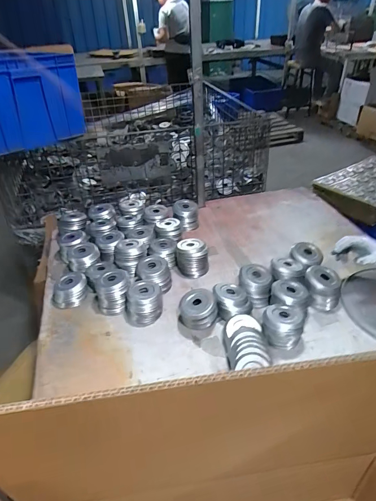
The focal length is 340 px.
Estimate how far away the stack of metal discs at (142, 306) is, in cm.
85.8
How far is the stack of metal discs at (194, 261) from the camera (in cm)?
98.8
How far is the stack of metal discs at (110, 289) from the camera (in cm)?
88.8
